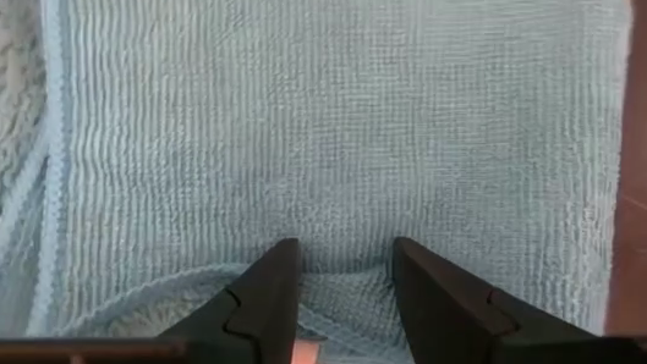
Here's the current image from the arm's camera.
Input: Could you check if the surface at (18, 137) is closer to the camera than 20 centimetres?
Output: yep
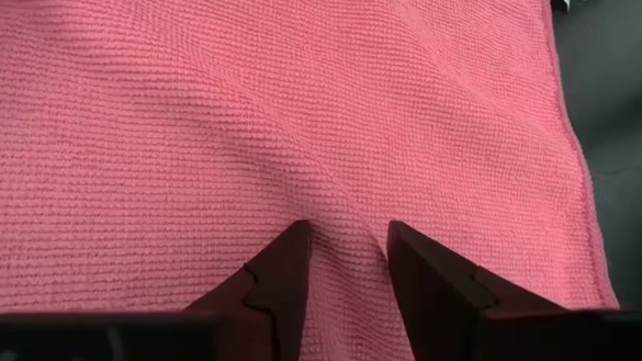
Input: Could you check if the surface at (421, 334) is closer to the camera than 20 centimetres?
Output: yep
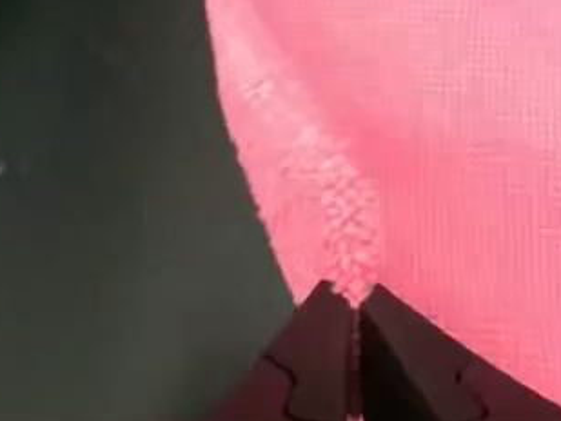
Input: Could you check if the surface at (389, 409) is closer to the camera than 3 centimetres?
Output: nope
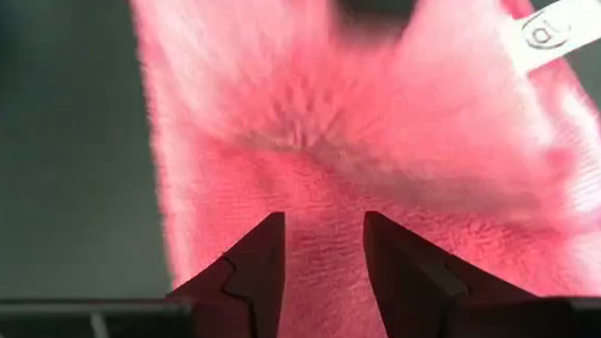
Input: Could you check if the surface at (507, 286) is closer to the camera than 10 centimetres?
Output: yep
